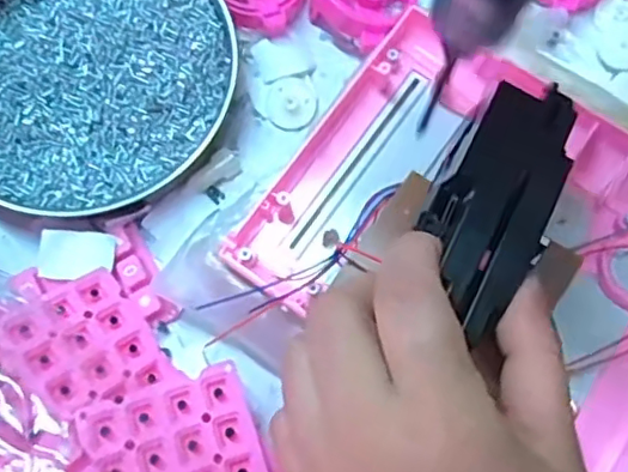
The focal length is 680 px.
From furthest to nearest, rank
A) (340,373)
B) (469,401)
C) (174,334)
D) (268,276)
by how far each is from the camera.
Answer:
(174,334) → (268,276) → (340,373) → (469,401)

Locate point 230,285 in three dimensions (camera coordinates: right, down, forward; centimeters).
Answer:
(-3.2, 1.9, 26.1)

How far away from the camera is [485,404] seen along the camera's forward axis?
17.8 cm

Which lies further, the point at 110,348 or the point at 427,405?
the point at 110,348

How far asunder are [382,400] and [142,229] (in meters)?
0.153

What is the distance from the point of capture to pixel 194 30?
0.998 ft

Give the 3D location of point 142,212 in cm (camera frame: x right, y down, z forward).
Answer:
(-7.5, -1.0, 29.8)

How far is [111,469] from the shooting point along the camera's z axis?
0.804 ft

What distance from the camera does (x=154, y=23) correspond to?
304 mm

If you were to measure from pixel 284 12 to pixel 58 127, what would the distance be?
0.115 m

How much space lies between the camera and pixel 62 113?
304 millimetres

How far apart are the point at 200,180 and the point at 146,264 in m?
0.044

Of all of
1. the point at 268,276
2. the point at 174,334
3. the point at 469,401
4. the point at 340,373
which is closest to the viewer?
the point at 469,401

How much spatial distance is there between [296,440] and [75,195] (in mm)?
150

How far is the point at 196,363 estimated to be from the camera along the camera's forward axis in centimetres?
28.7

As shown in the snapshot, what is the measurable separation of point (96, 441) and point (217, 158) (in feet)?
0.423

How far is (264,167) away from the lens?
0.310 metres

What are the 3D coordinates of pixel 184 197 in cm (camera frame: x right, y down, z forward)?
(-5.7, -1.7, 30.4)

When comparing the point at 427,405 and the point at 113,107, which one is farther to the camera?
the point at 113,107

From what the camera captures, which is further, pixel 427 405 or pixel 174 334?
pixel 174 334

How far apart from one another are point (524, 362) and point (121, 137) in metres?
0.196

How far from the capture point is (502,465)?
174mm

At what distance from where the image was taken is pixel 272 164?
12.22 inches
